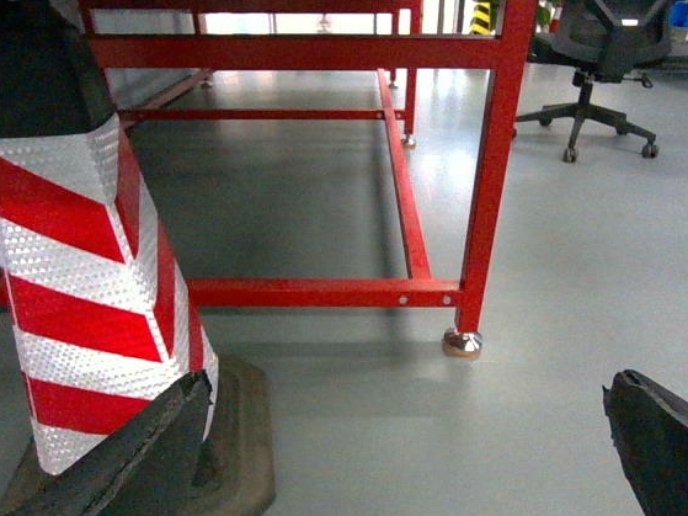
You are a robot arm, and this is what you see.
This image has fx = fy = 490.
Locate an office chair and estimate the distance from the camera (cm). (x=596, y=53), 180.7 cm
